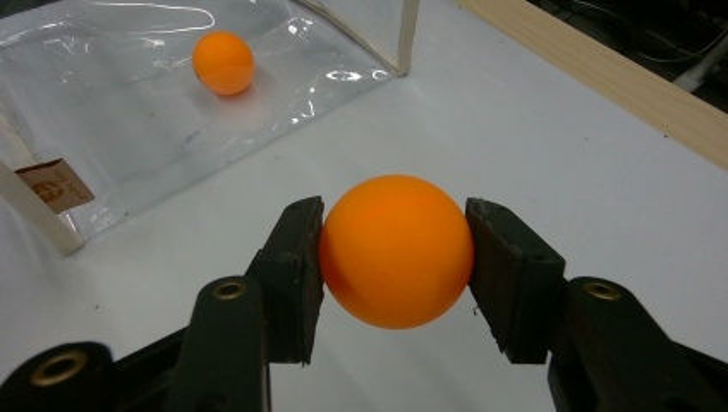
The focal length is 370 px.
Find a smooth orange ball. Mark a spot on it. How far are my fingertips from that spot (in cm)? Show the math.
Where the fingertips would meet: at (392, 227), depth ≈ 11.2 cm
Smooth orange ball: at (224, 62), depth ≈ 24.1 cm
Ahead = object depth - fingertip depth = 24.1 - 11.2 = 12.9 cm
Right of the fingertips ≈ -9.9 cm
Down from the fingertips ≈ -9.9 cm
Total distance = √(ahead² + right² + down²) = √(12.9² + (-9.9)² + (-9.9)²) = 19.0 cm
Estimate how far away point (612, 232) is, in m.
0.221
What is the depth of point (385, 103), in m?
0.270
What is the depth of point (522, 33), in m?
0.359
